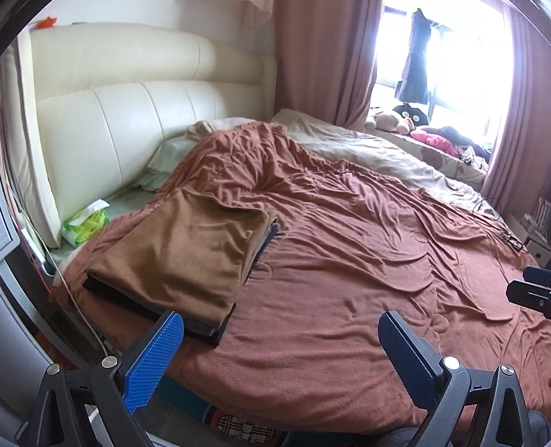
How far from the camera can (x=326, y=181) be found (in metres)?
0.861

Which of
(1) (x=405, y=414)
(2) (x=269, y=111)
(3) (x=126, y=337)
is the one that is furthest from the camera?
(2) (x=269, y=111)

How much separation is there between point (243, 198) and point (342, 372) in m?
0.557

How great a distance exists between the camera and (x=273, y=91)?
1499mm

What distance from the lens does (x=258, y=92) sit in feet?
4.586

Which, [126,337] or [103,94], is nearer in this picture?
[126,337]

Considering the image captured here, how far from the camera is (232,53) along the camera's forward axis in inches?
40.55

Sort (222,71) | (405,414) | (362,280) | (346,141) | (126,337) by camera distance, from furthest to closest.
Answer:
(346,141), (222,71), (362,280), (126,337), (405,414)

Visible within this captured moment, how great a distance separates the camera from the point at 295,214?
659 mm

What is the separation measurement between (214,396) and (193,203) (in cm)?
39.7

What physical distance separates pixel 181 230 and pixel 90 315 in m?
0.244

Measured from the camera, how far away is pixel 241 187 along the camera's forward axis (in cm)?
72.3

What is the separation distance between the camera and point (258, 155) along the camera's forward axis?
80.9cm

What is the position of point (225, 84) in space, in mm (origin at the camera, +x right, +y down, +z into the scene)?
(-266, -751, 1095)

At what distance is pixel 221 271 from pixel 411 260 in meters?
0.473

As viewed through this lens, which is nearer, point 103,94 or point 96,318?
point 96,318

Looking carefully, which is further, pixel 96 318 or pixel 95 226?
pixel 95 226

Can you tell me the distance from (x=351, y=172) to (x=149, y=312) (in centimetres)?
94.5

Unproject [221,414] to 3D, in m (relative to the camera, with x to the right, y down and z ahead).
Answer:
(-0.104, 0.354, 0.326)

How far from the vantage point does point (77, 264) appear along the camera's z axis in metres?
0.371

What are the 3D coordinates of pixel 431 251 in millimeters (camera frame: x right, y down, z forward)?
(457, 74, 584)

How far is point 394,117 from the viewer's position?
144.3cm

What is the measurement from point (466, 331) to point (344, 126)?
143.2 cm
